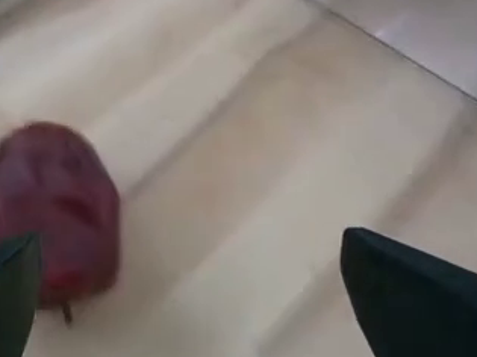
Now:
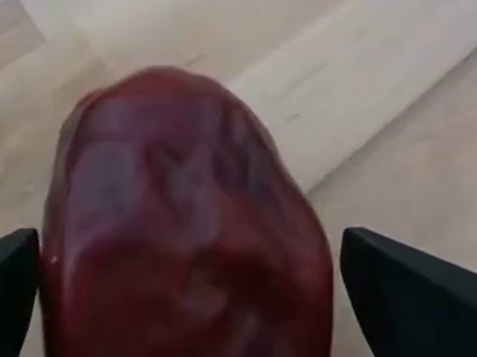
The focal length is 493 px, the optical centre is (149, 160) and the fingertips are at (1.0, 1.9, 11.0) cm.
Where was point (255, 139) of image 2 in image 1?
[83, 150]
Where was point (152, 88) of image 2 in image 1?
[31, 132]
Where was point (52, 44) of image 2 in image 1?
out of view
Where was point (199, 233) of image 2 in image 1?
[56, 190]
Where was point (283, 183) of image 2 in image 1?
[98, 170]
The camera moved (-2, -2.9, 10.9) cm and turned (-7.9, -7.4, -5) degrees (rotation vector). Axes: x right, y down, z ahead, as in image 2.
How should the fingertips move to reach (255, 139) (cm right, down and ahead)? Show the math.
In image 1: (83, 150)
Lens distortion: small
Corrected for the turn = (83, 150) rotated by (7.9, 7.4, 5) degrees = (151, 79)
Parallax in x = 151 - 255 = -104 px
Pixels from centre = 151 - 149 = 2 px
Depth = (focal length · move right - pixels from centre · move ahead) / parallax = (493 · (-2) - 2 · 10.9) / (-104) = (-986 - 21.8) / (-104) = -1007.8 / (-104) = 9.7 cm
Right of the camera = (x - centre x) · depth / focal length = (255 - 149) · 9.7 / 493 = 2.1 cm
Down from the camera = (y - centre y) · depth / focal length = (139 - 160) · 9.7 / 493 = -0.4 cm
From the fingertips = (right, down, depth) - fingertips = (2.1, -0.4, 9.7) - (1.0, 1.9, 11.0) = (1.1, -2.3, -1.3) cm
Between the fingers? no
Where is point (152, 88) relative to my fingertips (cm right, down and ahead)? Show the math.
In image 1: (31, 132)
Lens distortion: small
Corrected for the turn = (31, 132) rotated by (7.9, 7.4, 5) degrees = (101, 57)
Parallax in x = 101 - 152 = -51 px
Pixels from centre = 101 - 149 = -48 px
Depth = (focal length · move right - pixels from centre · move ahead) / parallax = (493 · (-2) - (-48) · 10.9) / (-51) = (-986 - (-523.2)) / (-51) = -462.8 / (-51) = 9.1 cm
Right of the camera = (x - centre x) · depth / focal length = (152 - 149) · 9.1 / 493 = 0.1 cm
Down from the camera = (y - centre y) · depth / focal length = (88 - 160) · 9.1 / 493 = -1.3 cm
From the fingertips = (right, down, depth) - fingertips = (0.1, -1.3, 9.1) - (1.0, 1.9, 11.0) = (-0.9, -3.2, -1.9) cm
Between the fingers? no
